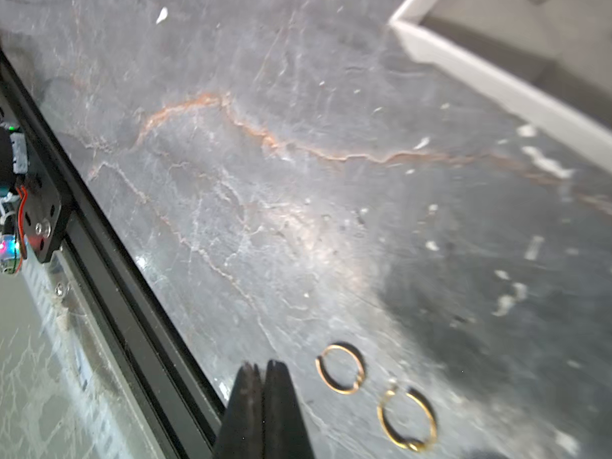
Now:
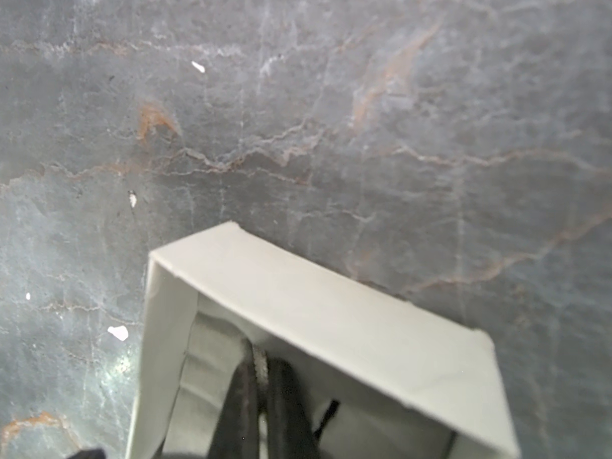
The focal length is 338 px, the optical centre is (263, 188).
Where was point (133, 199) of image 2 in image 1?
out of view
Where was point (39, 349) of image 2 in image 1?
[223, 27]
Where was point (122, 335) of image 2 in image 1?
out of view
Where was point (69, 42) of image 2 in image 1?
out of view
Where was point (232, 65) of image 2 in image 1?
out of view
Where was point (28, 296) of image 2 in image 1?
out of view
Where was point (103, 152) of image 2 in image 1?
out of view
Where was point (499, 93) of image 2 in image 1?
out of view
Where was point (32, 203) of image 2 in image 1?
out of view
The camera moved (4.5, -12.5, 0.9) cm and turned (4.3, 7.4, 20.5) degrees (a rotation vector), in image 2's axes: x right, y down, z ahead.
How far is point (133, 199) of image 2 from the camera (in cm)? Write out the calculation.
Match in image 1: out of view, so can't triangulate
Depth ≈ 12.6 cm
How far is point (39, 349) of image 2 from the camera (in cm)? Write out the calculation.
Match in image 1: (223, 27)
Lens distortion: small, but non-square pixels can throw off triangulation
Depth ≈ 17.0 cm
